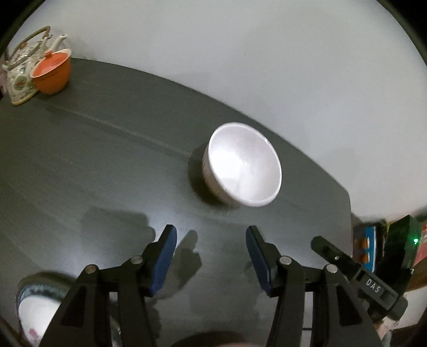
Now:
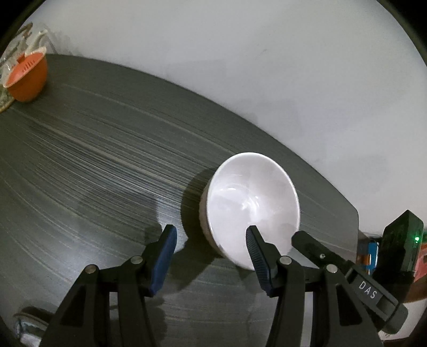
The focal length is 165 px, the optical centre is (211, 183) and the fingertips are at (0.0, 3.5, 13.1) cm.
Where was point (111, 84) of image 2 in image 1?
[122, 81]
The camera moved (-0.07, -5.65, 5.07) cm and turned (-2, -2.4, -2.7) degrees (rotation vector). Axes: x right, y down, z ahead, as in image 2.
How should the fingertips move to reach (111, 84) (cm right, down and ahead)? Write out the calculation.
Same point in image 1: (122, 81)
Lens distortion: significant, but it mostly cancels in the depth
Without the rotation = (122, 81) rotated by (2, 2.4, 2.7) degrees = (134, 71)
Disparity in x = 134 - 111 = 23 px
Pixels from centre = 134 - 211 = -77 px
Depth = (focal length × move right - pixels from centre × move ahead) / disparity = (165 × (-0.07) - (-77) × 5.07) / 23 = (-11.55 - (-390.39)) / 23 = 378.84 / 23 = 16.5 cm
Right of the camera ≈ -13.7 cm
Down from the camera ≈ -13.6 cm
Offset = (right, down, depth) - fingertips = (-13.7, -13.6, 16.5) - (0.0, 3.5, 13.1) = (-13.7, -17.1, 3.4) cm
Between the fingers? no
